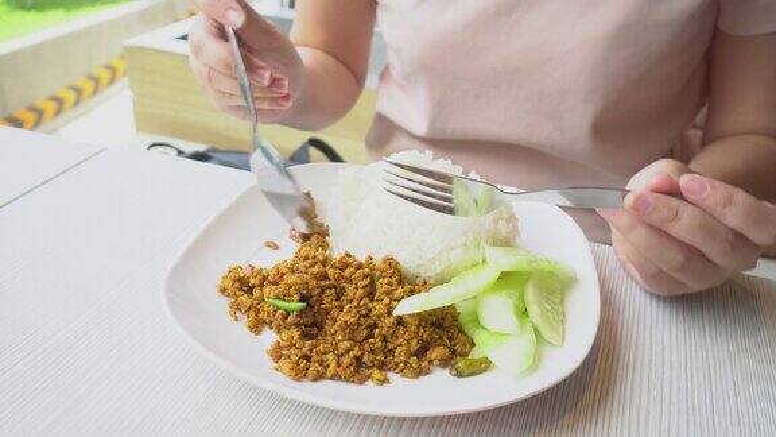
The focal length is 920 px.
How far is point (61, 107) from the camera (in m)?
1.385
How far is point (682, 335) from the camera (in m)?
0.544
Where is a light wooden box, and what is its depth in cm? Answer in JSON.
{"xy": [205, 122], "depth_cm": 123.3}
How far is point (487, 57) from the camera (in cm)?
70.5
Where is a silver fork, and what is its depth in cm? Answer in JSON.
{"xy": [474, 189], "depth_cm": 55.0}
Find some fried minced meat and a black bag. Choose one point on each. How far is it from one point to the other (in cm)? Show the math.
Fried minced meat: at (342, 317), depth ≈ 49.8 cm
Black bag: at (244, 157), depth ≈ 101.3 cm
Offset across the image ≈ 18.0 cm
Depth offset = 101.3 − 49.8 = 51.5 cm
Total distance = √(offset across the image² + depth offset²) = √(18.0² + 51.5²) = 54.6 cm
